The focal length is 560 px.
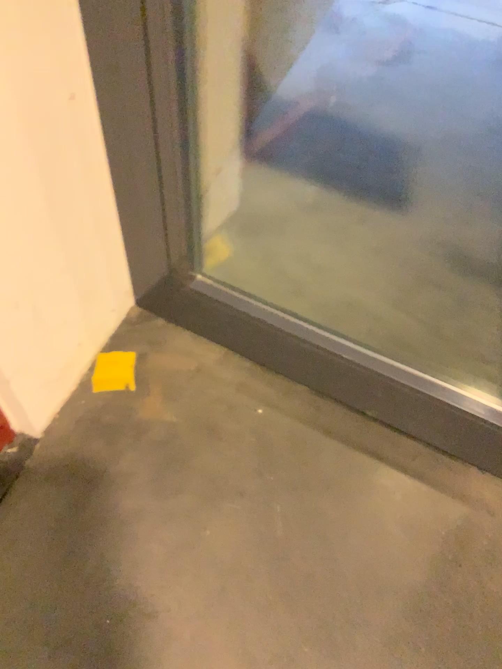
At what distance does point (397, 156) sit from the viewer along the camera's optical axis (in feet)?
7.15

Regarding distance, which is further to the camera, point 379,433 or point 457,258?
point 457,258

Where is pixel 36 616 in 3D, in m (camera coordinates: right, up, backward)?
(-0.43, -0.59, -1.14)

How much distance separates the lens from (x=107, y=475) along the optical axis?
1330mm

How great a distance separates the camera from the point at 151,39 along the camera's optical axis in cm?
98

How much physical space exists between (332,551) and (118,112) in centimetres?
104

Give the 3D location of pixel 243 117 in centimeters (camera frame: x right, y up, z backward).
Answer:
(-2, 69, -184)

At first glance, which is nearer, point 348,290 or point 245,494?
point 245,494

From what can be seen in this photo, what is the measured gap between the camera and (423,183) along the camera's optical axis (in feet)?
6.84

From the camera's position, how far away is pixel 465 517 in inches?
51.5

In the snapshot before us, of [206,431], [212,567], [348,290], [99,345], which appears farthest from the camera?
[348,290]

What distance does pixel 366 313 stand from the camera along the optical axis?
5.54 feet

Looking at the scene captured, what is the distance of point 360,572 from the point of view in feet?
4.02

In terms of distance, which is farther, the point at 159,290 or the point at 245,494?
the point at 159,290

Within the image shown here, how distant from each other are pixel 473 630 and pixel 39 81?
53.4 inches

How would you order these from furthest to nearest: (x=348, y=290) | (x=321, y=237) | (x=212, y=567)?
(x=321, y=237) > (x=348, y=290) > (x=212, y=567)

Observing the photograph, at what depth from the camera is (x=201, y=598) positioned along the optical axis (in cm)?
117

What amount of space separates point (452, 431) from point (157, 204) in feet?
2.88

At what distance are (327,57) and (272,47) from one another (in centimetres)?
39

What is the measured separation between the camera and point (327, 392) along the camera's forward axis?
1.47 m

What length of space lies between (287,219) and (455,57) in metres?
1.46

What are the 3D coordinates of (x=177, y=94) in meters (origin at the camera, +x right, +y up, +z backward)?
(-0.13, 0.44, -1.05)

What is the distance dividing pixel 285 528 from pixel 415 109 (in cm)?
188
